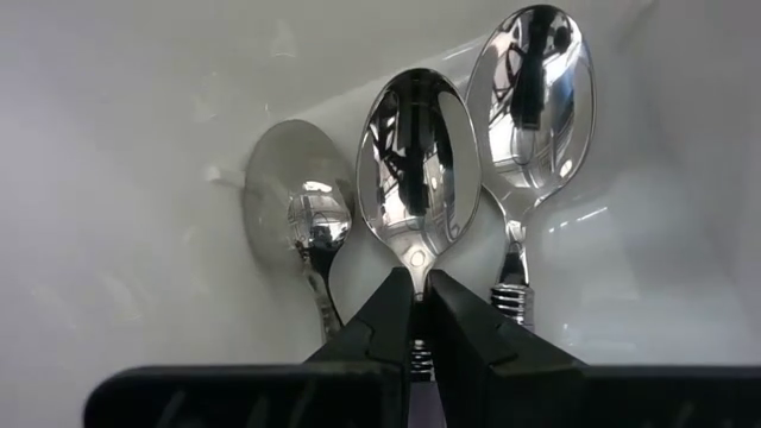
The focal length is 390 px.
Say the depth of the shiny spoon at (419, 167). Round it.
about 11 cm
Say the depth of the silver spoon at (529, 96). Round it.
about 11 cm
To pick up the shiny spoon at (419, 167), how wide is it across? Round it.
about 4 cm
